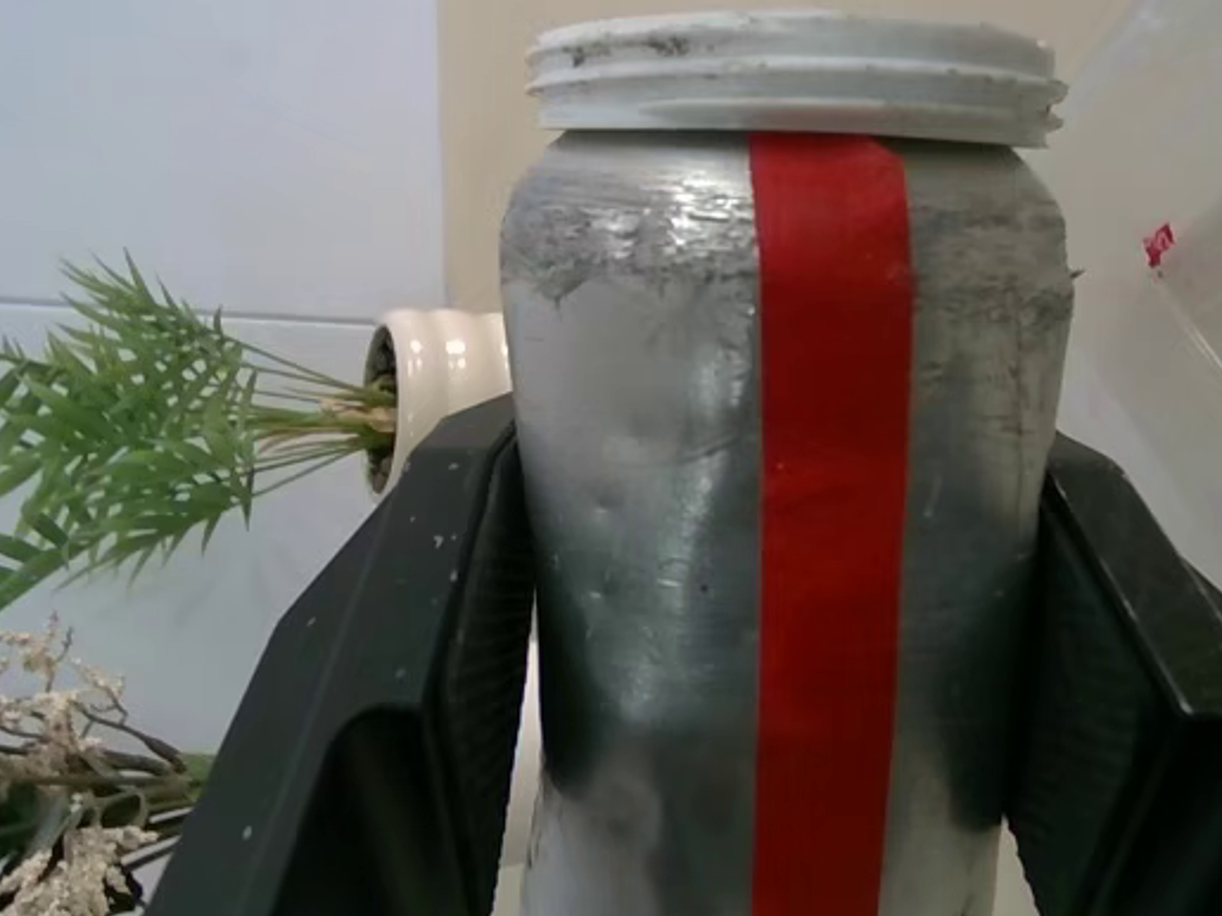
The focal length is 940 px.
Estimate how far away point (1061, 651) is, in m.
0.069
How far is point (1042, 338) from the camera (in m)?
0.067
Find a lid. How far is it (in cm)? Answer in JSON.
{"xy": [800, 70], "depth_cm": 6.2}
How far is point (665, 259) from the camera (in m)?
0.062
